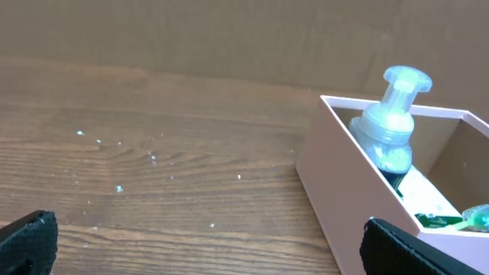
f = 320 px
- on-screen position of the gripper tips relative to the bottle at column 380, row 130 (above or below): below
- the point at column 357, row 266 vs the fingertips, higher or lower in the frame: lower
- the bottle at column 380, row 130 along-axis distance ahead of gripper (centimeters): 17
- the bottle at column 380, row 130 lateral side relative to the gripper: right
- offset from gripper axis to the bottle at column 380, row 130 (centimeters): 15 to the right, 6 down
